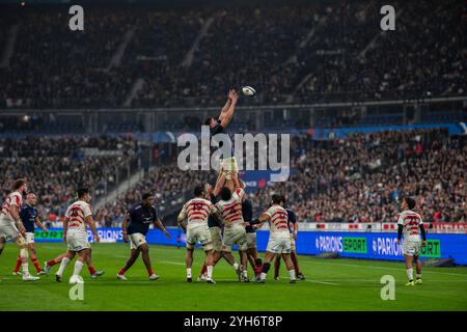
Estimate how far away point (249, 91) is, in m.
22.844
